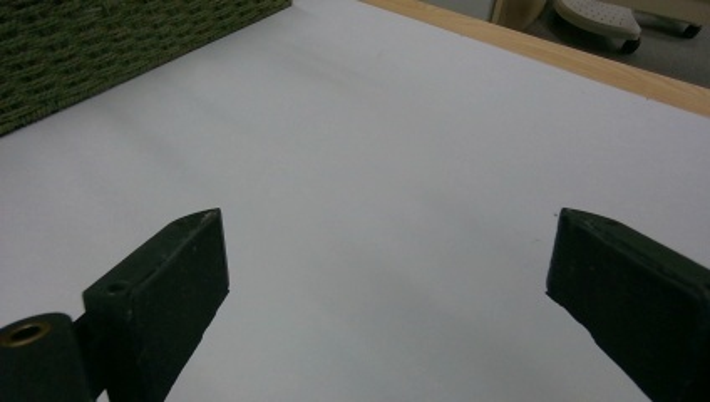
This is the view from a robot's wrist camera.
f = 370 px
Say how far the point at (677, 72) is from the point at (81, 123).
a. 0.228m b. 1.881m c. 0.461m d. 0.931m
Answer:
b
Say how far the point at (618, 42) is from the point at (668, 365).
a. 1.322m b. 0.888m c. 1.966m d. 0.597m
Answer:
c
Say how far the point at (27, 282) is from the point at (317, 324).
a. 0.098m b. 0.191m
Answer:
b
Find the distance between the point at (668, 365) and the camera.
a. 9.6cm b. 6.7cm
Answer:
b
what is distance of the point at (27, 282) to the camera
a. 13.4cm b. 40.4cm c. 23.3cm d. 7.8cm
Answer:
c
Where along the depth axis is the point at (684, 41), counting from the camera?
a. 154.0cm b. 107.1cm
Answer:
a
